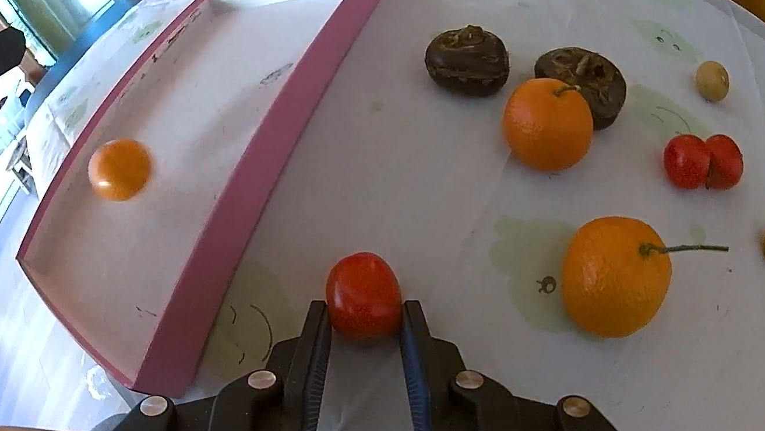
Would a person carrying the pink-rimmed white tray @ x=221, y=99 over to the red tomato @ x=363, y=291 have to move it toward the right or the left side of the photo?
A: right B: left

A

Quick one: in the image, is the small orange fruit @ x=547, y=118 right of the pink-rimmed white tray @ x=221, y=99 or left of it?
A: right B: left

A

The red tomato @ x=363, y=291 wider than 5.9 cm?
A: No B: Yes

A

